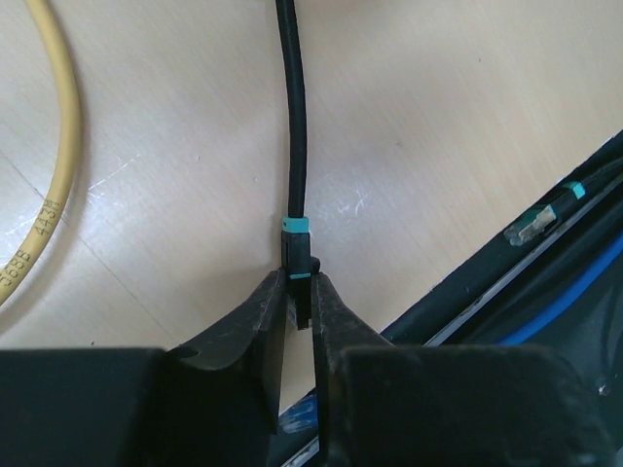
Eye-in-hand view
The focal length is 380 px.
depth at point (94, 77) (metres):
0.12
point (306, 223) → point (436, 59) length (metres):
0.09
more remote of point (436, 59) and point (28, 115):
point (436, 59)
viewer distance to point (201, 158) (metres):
0.14
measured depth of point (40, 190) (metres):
0.12
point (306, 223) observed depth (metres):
0.14
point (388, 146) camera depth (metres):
0.16
